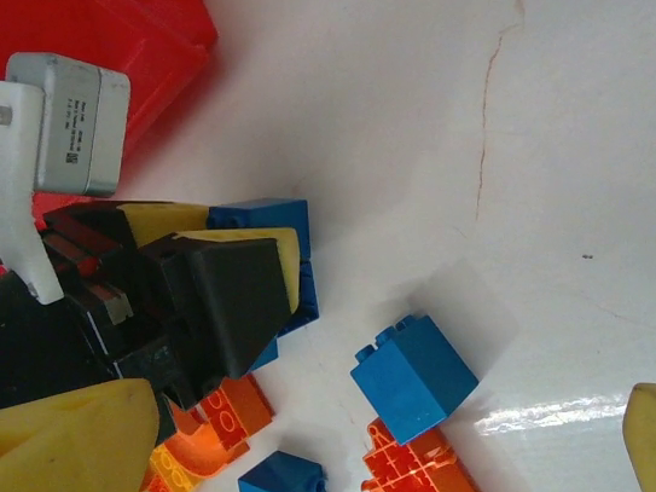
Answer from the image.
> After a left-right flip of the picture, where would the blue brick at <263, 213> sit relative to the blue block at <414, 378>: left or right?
Right
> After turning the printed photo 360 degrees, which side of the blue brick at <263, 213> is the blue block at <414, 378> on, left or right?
Right
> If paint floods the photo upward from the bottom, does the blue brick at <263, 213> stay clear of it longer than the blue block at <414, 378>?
Yes
